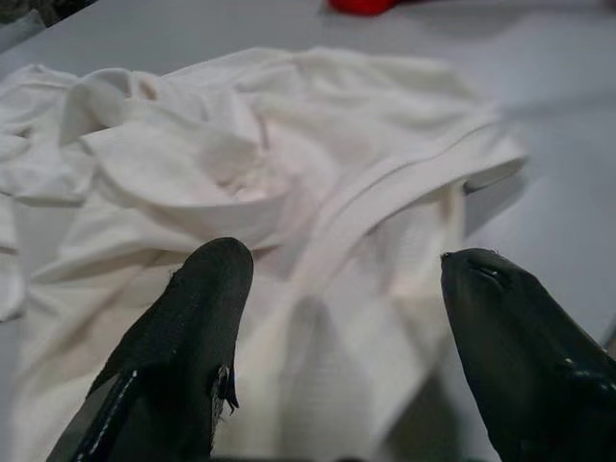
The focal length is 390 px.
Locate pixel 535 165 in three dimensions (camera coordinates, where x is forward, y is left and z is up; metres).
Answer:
(0.160, -0.094, 0.029)

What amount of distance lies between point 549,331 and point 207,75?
252mm

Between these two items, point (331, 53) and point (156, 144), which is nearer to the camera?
point (156, 144)

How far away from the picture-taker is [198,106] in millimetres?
193

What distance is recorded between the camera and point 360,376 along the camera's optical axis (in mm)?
113

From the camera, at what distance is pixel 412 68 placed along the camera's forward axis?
0.204 metres

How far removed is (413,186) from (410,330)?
0.193 feet

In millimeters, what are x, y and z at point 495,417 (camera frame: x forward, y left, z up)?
(75, -36, -35)

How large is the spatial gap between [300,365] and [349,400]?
19 mm

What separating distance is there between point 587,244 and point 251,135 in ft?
0.465

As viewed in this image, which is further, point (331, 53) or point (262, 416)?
point (331, 53)

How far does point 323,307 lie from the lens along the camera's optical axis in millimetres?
132

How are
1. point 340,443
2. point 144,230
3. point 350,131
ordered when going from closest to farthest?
1. point 340,443
2. point 144,230
3. point 350,131

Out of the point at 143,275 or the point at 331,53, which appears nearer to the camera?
the point at 143,275

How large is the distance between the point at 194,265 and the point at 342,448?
0.064m

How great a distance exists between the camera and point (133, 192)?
0.150 m

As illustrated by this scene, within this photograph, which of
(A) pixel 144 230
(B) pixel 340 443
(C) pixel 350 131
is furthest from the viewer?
(C) pixel 350 131

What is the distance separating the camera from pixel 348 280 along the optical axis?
13.9cm

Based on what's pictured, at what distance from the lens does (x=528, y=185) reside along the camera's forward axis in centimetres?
15.5

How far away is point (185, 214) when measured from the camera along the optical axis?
0.470ft

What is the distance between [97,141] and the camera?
162 mm

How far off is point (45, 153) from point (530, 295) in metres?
0.260

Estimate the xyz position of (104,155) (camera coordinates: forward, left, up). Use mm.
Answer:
(159, 84, 32)
